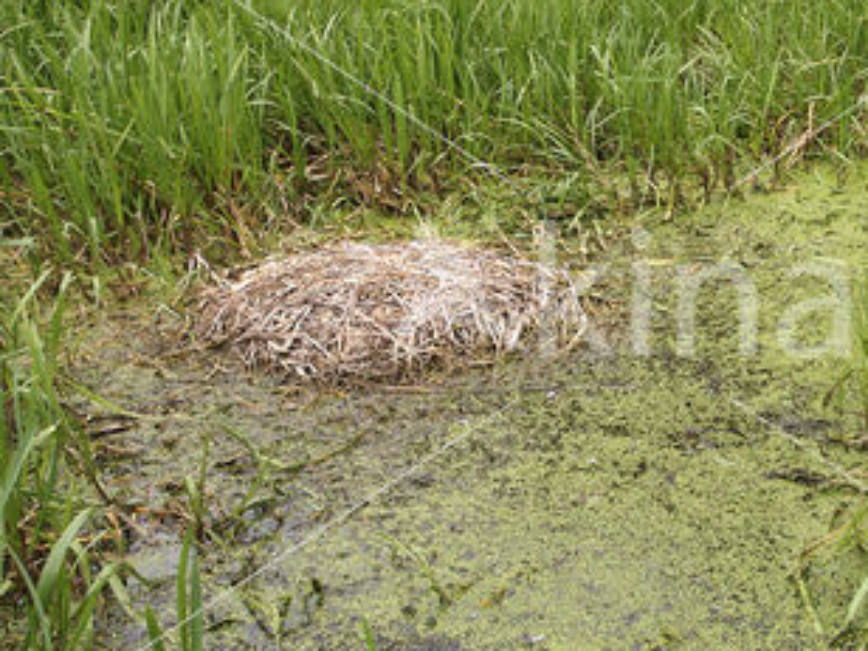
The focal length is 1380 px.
> Measure longest side of the reed nest near (387,308).
97 cm.
> the depth at the reed nest near (387,308)?
348 cm.
